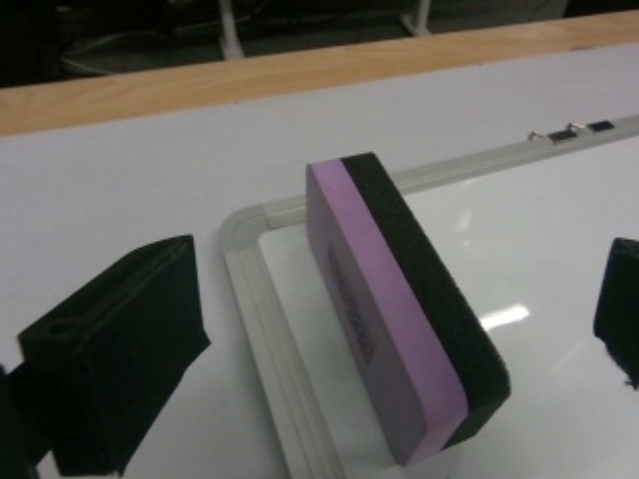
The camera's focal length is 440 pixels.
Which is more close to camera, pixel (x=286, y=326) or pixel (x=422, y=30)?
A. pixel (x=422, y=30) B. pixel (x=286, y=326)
B. pixel (x=286, y=326)
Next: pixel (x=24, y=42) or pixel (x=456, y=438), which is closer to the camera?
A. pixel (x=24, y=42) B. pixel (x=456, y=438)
B. pixel (x=456, y=438)
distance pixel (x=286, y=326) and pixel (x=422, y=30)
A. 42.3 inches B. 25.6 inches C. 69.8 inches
C. 69.8 inches
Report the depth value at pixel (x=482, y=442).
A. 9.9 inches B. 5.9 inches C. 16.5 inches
B. 5.9 inches
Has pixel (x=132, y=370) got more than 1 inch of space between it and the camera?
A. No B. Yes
B. Yes
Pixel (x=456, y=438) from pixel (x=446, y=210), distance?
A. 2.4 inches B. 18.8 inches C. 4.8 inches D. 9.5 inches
C. 4.8 inches
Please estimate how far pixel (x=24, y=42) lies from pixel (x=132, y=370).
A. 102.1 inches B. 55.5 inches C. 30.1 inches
B. 55.5 inches
